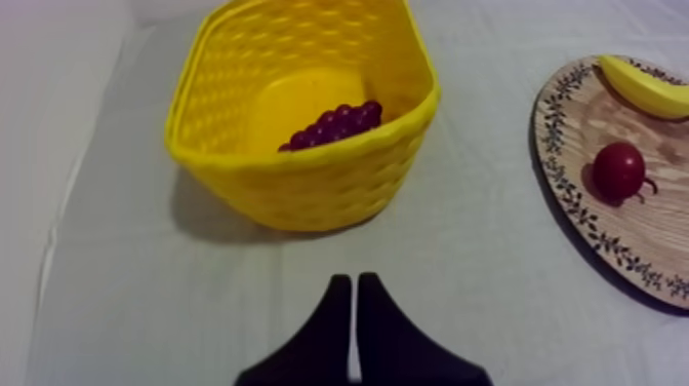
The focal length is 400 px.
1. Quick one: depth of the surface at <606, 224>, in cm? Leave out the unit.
28.2
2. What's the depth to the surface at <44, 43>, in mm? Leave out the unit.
368
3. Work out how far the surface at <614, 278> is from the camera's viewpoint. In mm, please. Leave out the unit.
264
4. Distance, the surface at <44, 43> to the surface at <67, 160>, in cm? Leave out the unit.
15.7
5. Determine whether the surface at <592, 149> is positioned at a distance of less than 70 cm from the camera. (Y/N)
Y
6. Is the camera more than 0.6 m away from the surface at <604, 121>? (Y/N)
N
